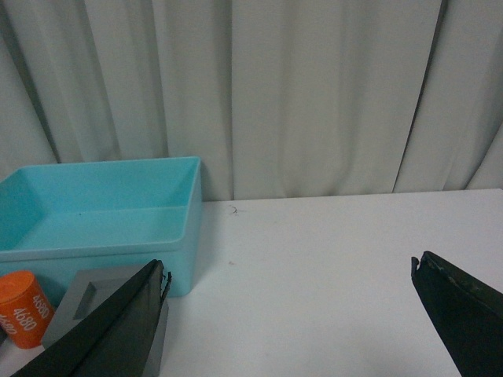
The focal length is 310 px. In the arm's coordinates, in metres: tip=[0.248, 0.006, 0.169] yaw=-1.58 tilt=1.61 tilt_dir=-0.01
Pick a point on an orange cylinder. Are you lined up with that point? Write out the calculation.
Orange cylinder: at (27, 312)
Going straight down, the gripper lands: below the picture
Error right in the picture ≈ -0.258 m
Error up in the picture ≈ 0.157 m
Picture right, in the arm's axes = (cos(yaw), sin(yaw)) = (cos(-1.58), sin(-1.58)) = (-0.009, -1.000)
Picture up, in the arm's axes = (-sin(yaw), cos(yaw)) = (1.000, -0.009)
Move = error right × picture right + error up × picture up = -0.258 × (-0.009, -1.000) + 0.157 × (1.000, -0.009) = (0.159, 0.257) m
Goal = tip + move = (0.248, 0.006) + (0.159, 0.257) = (0.407, 0.263) m
Length of the move = √(0.159² + 0.257²) = 0.302 m
Lined up (within 0.02 m)? 0.302 ≥ 0.02, so no
